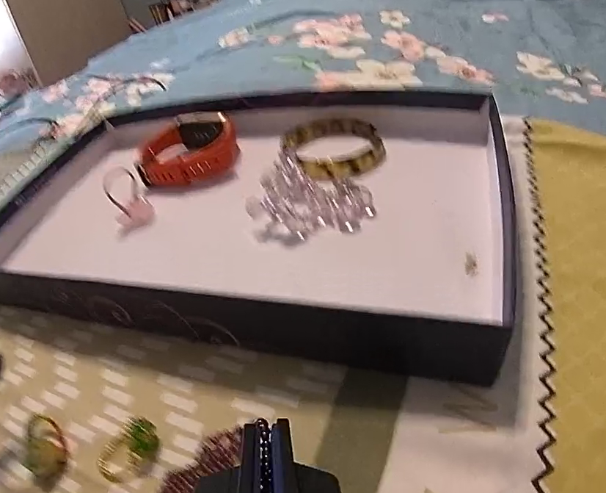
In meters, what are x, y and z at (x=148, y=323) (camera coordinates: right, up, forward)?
(-0.064, -0.031, 0.179)

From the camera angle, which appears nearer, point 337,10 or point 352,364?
point 352,364

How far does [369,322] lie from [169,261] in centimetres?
12.3

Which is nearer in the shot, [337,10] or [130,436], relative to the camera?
[130,436]

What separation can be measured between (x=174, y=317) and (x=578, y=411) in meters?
0.15

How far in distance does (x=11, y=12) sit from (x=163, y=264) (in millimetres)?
2564

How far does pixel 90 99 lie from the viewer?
915 mm

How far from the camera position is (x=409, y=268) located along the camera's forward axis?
18.9cm

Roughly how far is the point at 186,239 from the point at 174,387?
93 mm

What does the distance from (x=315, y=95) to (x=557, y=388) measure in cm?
22.9

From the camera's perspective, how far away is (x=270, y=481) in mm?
93

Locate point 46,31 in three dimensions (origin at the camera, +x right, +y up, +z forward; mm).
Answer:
(-1403, 1316, 2084)

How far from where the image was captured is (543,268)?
178mm

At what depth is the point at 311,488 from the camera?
0.283 ft

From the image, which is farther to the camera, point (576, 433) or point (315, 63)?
point (315, 63)

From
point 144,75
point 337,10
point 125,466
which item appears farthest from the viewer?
point 144,75

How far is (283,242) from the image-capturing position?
216mm

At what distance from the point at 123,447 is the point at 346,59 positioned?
570 millimetres

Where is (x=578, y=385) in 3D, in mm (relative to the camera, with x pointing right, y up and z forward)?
(99, -44, 132)

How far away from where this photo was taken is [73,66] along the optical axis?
2.31m

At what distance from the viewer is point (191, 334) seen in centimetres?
17.4

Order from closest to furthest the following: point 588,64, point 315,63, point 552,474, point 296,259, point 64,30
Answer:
point 552,474
point 296,259
point 315,63
point 588,64
point 64,30

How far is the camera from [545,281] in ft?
0.57
